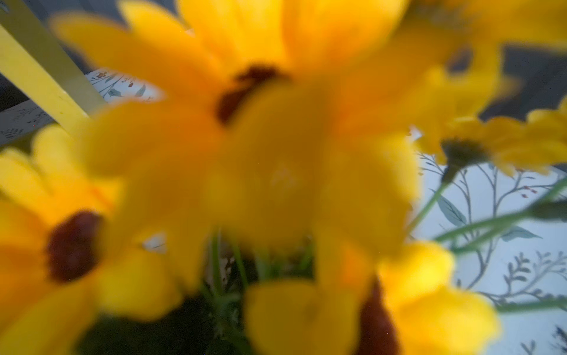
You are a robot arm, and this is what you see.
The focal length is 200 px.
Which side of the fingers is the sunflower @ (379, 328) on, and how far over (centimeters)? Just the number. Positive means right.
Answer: +2.2
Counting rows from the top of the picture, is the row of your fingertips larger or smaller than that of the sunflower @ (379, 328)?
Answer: smaller
